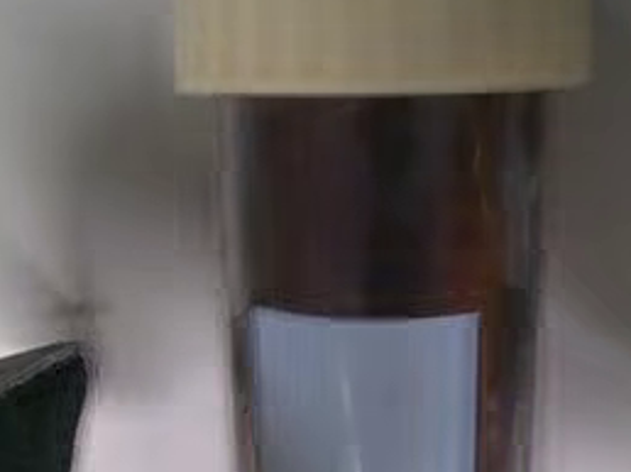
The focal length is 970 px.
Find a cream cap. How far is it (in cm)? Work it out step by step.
Position in the image: (360, 6)
Edge pixels: (177, 6), (590, 6)
Apparent size = 590 − 177 = 413 px
Actual size ≈ 3.4 cm
Distance = focal length × actual size / apparent size = 970 × 3.4 / 413 = 8.0 cm
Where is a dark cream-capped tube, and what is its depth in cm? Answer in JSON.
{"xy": [382, 57], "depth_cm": 7.3}
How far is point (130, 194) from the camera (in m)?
0.106
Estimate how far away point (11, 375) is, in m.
0.086
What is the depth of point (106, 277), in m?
0.108
